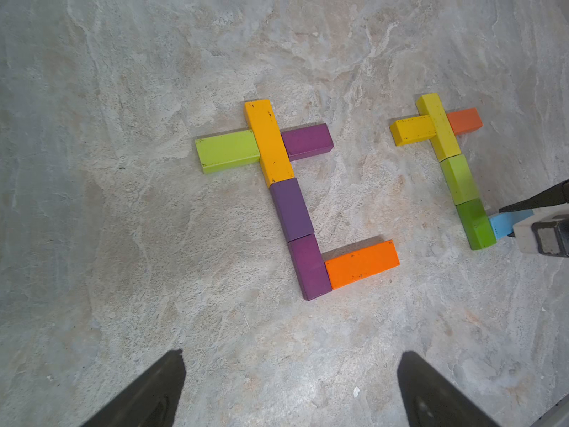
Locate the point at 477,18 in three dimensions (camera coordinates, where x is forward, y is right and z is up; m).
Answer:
(0.417, 0.335, 0.316)

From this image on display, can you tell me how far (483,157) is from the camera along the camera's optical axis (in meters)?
0.347

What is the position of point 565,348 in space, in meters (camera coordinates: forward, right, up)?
(0.302, 0.384, -0.171)

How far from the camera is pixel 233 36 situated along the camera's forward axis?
29.6 cm

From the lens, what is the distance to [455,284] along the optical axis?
28.5 cm

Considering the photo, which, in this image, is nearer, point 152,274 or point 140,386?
point 140,386

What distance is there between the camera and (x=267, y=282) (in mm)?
237

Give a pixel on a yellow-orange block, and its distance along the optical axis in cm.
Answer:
[268,142], 25.8 cm

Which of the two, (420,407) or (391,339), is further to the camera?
(391,339)

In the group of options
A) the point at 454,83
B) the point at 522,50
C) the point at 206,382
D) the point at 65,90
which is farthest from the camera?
the point at 522,50

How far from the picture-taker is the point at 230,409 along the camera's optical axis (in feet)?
0.673

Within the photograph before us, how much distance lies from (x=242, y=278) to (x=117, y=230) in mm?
118

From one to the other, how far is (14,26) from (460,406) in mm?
412

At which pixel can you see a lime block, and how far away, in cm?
(459, 177), 30.9 cm

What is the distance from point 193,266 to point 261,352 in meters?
0.099

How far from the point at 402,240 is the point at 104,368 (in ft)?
1.031

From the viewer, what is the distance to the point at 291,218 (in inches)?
9.60

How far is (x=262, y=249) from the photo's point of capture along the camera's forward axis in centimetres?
24.4

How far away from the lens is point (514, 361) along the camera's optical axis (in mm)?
280

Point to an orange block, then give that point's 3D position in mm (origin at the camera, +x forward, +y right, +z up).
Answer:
[464, 120], at (334, 255, 122)
